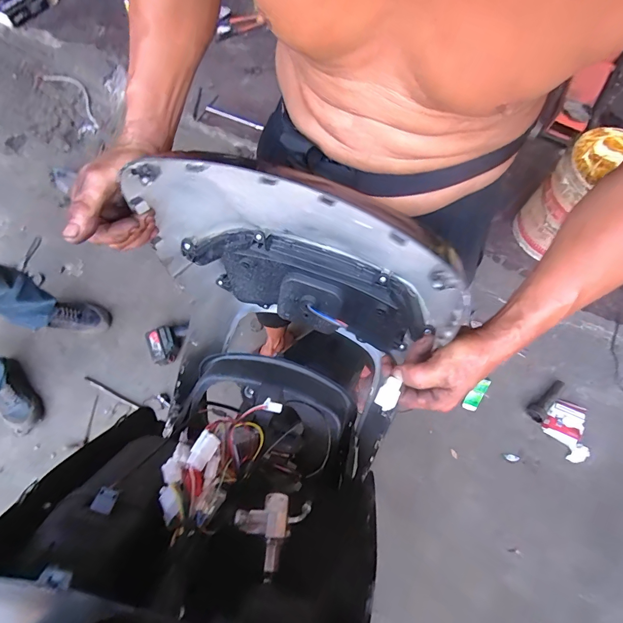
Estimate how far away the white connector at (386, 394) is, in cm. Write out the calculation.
Edges: (396, 377), (382, 410)
Real span ≈ 3.7 cm
Span in the image = √((396 − 382)² + (410 − 377)²) = 36 px
Focal length ≈ 360 px
Distance from the camera = focal length × real span / span in the image = 360 × 3.7 / 36 = 37.0 cm
